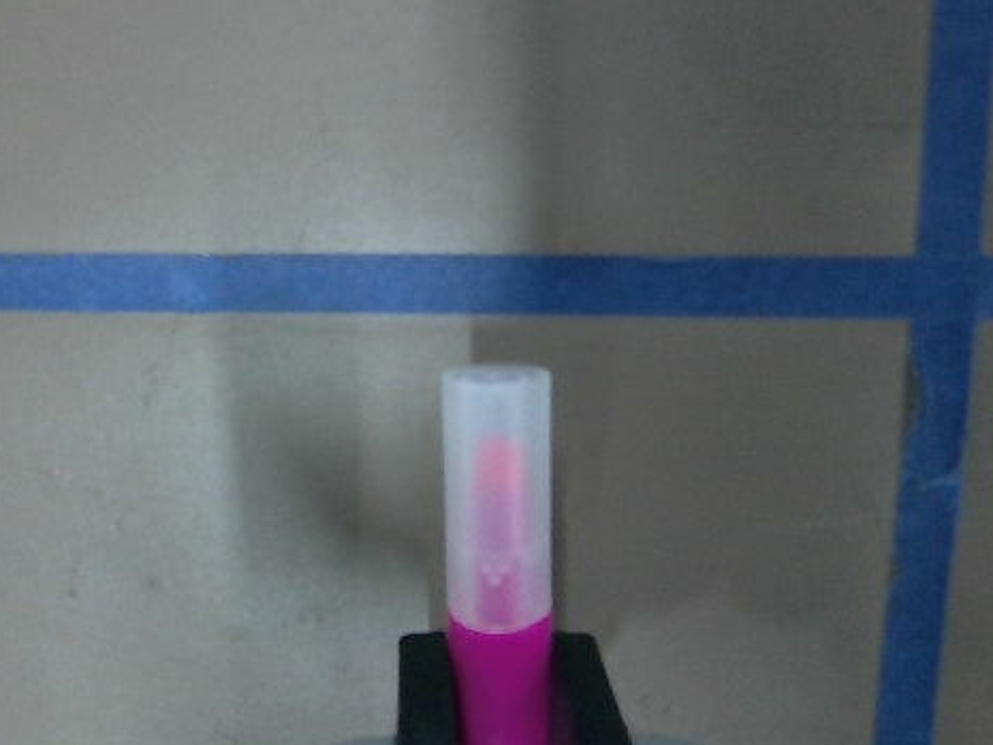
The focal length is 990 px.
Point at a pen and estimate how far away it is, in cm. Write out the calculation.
Location: (496, 406)
Edges: (449, 607), (549, 606)
Apparent span = sqrt((549 - 449)^2 + (607 - 606)^2) = 100 px
Real span ≈ 1.5 cm
Distance = focal length * real span / apparent span = 990 * 1.5 / 100 = 14.8 cm
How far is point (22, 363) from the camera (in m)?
0.175
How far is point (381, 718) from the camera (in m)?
0.180
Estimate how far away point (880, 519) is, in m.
0.167
